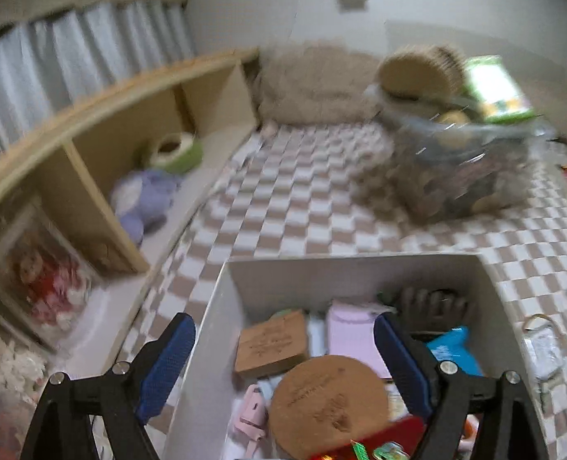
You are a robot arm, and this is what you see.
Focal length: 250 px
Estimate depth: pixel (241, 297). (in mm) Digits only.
264

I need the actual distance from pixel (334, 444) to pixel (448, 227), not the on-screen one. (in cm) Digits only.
40.6

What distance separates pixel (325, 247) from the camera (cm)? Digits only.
39.6

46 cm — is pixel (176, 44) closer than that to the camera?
no

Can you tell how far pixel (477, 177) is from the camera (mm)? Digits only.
342

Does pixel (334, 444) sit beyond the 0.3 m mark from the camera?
no

